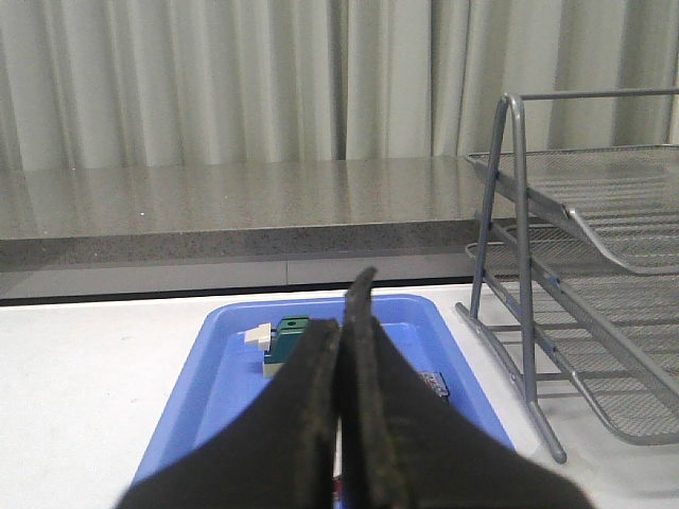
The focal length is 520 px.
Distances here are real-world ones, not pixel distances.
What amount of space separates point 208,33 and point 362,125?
0.409 m

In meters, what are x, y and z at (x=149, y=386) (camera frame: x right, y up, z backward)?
(-0.192, -0.156, -0.524)

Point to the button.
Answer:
(436, 383)

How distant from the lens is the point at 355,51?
121.4cm

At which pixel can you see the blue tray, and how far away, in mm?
[212, 370], 529 mm

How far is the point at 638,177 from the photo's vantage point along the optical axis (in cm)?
64.3

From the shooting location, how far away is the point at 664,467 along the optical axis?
0.392 metres

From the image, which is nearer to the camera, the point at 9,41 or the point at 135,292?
the point at 135,292

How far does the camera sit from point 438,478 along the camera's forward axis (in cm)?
6.0

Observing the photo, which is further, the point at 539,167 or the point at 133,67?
the point at 133,67

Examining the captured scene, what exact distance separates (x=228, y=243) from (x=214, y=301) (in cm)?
8.2

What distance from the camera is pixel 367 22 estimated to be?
121.3 centimetres

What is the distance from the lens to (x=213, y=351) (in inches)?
21.82

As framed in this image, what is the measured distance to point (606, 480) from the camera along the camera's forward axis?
38.2 centimetres

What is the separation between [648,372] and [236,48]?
45.33 inches

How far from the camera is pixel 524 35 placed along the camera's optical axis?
1256mm

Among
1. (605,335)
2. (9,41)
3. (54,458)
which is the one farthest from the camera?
(9,41)

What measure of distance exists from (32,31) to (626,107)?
143.0cm

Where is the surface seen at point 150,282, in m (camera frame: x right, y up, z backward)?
(-0.270, -0.073, -0.741)
